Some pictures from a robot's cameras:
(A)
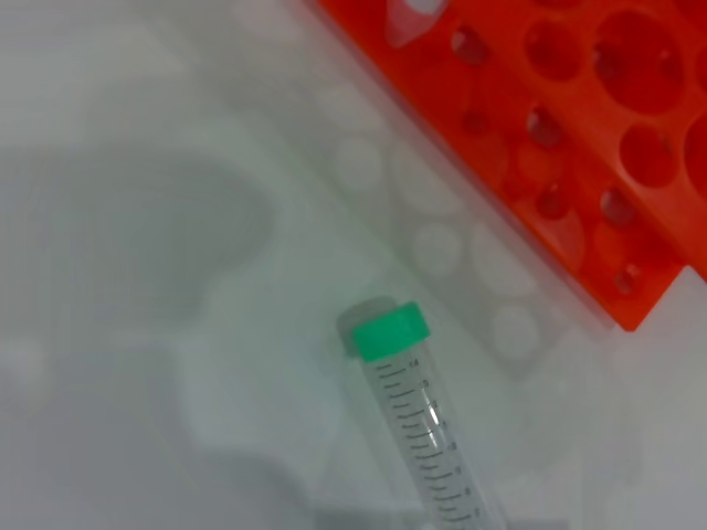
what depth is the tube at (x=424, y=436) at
19.3 cm
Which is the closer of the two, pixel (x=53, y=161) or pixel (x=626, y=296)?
pixel (x=53, y=161)
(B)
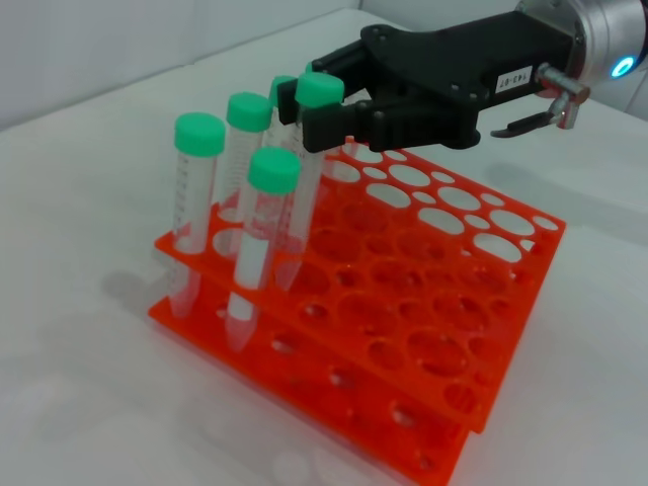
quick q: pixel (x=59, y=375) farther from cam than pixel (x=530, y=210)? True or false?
false
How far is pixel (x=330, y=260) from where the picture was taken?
31.4 cm
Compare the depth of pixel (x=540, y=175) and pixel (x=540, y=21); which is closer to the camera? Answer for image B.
pixel (x=540, y=21)
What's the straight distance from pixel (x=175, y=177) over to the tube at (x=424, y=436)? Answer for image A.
10.3 cm
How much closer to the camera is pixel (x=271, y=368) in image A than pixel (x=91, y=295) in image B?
13.8 cm
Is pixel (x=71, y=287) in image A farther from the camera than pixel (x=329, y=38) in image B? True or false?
false
